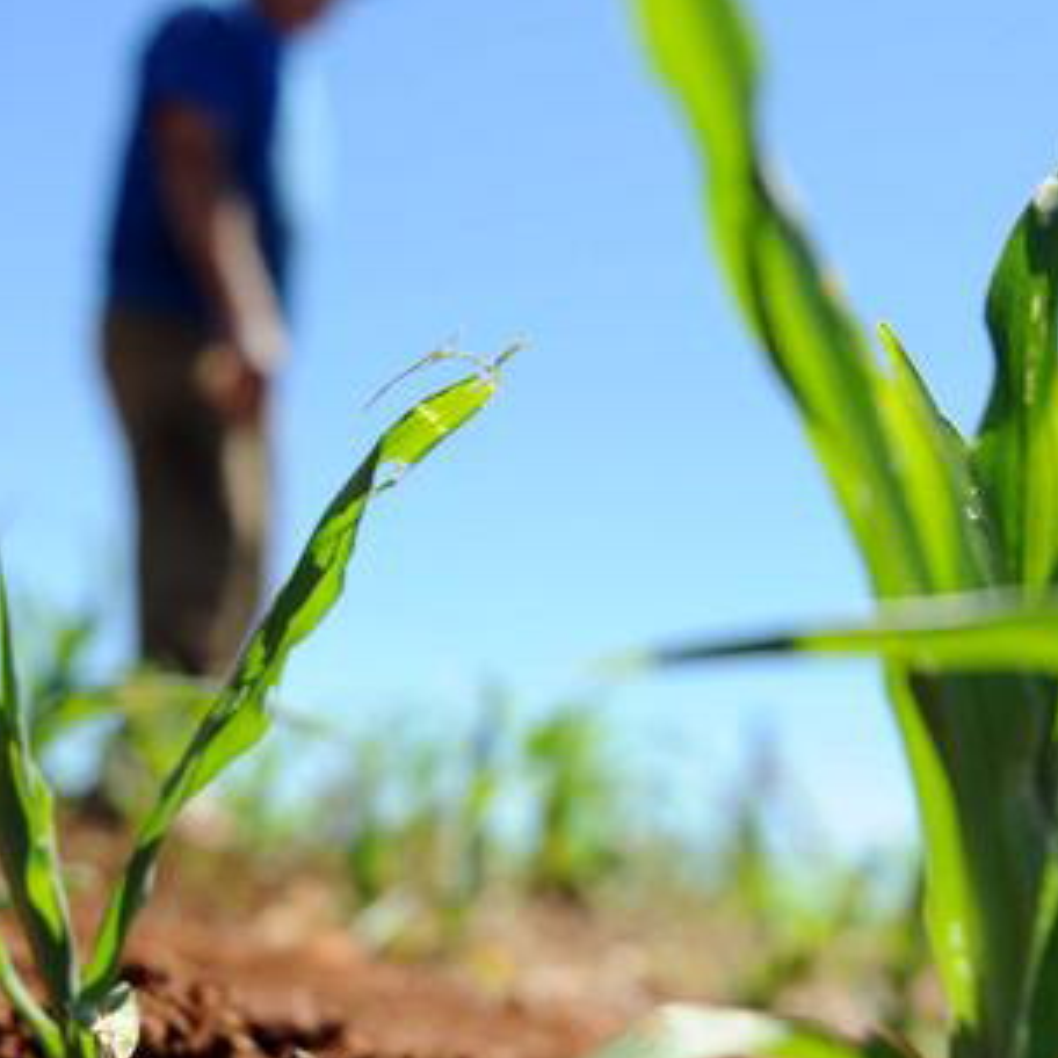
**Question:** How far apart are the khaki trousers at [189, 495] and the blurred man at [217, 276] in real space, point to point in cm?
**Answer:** 52cm.

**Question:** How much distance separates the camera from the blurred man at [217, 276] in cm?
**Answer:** 363cm.

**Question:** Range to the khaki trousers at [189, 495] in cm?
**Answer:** 392cm.

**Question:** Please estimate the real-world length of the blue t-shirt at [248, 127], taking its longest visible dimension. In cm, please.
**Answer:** 66cm.

